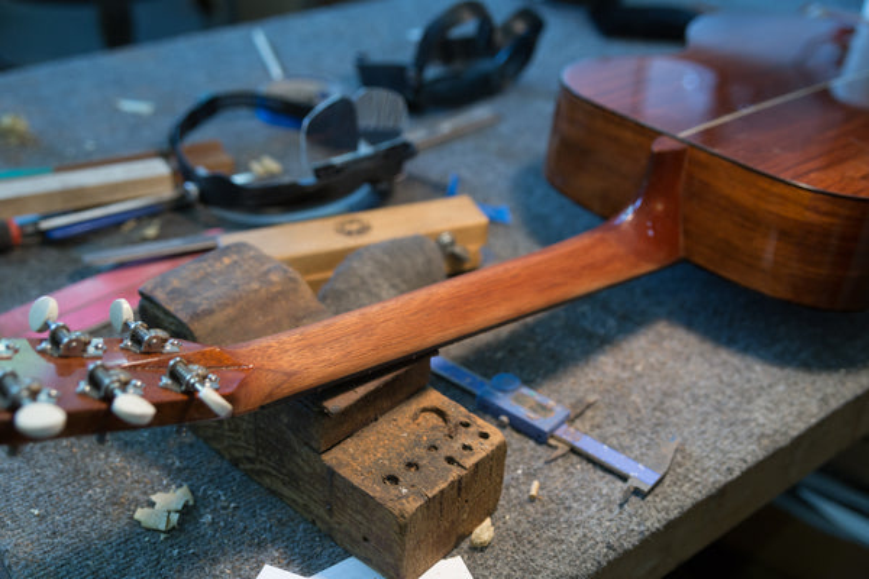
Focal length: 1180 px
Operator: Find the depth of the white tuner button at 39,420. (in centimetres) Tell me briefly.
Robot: 44.5 cm from the camera.
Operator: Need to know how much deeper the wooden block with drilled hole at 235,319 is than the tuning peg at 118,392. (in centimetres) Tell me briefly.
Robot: 12.7 cm behind.
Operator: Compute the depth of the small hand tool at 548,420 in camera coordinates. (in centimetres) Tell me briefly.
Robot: Depth: 64.9 cm.
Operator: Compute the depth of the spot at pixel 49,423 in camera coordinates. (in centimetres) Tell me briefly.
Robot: The spot at pixel 49,423 sits about 44.6 cm away.
